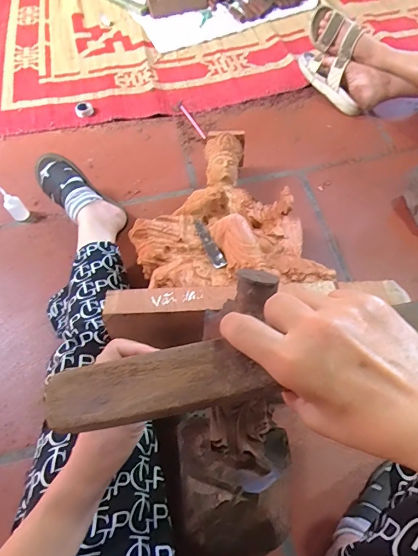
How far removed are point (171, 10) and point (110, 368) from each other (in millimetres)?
1441

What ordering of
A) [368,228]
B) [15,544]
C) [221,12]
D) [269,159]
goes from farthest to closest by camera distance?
[221,12] > [269,159] > [368,228] > [15,544]

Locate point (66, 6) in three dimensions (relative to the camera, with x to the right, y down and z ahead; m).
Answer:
(-0.533, -1.016, 1.382)

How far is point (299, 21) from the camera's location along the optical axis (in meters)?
1.227

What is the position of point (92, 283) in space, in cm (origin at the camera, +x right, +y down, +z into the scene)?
(-20.8, 1.0, 66.2)

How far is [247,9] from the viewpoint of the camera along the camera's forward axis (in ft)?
4.227

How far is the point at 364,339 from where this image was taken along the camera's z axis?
19.5cm

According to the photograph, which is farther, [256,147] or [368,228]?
[256,147]

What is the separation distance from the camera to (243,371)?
230 mm

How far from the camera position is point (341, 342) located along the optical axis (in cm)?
19.1

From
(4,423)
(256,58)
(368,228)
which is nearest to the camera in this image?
(4,423)

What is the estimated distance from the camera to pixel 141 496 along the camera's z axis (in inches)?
17.84

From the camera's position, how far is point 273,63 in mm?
1132

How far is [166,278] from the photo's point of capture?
59.4 cm

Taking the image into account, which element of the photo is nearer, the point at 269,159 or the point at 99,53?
the point at 269,159

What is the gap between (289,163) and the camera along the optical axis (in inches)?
37.01

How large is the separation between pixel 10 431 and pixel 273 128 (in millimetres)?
922

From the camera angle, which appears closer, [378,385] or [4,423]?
[378,385]

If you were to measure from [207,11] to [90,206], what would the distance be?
968 mm

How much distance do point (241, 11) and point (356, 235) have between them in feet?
3.215

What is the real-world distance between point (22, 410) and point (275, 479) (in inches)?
18.08

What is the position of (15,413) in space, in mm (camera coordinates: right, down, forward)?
(-346, 242, 660)

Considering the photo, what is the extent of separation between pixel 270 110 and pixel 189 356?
969 mm
